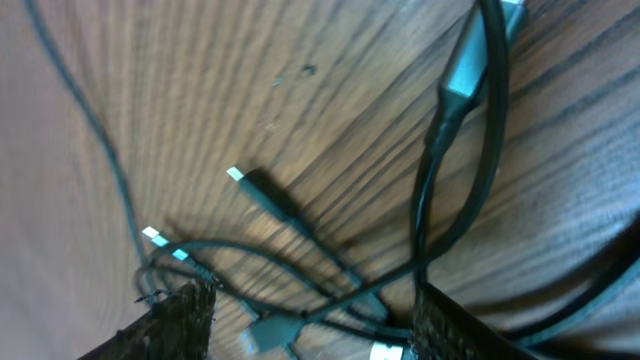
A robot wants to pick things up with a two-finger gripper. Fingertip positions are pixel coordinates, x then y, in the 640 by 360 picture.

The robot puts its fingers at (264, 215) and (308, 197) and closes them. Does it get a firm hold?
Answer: Yes

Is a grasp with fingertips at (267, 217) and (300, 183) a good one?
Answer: Yes

